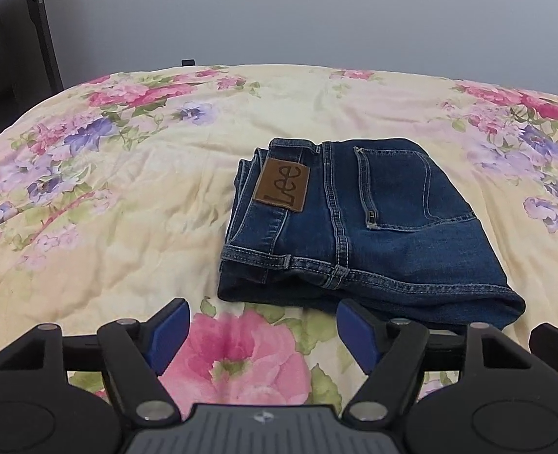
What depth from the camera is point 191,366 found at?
0.270 meters

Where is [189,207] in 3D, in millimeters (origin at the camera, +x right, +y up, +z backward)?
(-107, 23, -429)

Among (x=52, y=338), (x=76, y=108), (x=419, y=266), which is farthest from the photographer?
(x=76, y=108)

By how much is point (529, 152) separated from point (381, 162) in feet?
1.114

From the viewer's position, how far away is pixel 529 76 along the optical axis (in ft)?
5.209

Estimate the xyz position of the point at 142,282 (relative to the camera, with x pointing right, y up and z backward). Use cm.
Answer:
(-13.3, -5.5, -33.7)

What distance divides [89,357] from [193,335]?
0.700ft

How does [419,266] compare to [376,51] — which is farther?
[376,51]

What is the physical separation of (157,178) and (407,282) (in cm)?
34.8

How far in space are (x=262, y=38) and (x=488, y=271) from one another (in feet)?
6.357

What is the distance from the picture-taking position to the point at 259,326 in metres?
0.308

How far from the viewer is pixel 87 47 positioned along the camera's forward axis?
2.046 m

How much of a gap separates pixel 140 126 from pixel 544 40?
2118 mm

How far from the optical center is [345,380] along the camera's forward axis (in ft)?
0.876

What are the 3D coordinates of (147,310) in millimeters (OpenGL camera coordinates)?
(-120, -77, -312)

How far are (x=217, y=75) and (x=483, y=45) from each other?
1597 millimetres

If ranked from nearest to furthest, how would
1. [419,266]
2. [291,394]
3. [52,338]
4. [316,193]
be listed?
1. [52,338]
2. [291,394]
3. [419,266]
4. [316,193]

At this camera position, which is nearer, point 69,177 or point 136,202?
point 136,202

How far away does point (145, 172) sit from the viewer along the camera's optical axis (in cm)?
49.1

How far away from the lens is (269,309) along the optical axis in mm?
325

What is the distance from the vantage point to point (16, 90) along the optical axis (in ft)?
6.615

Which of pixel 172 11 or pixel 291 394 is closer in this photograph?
pixel 291 394

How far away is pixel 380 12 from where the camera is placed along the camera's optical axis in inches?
63.99
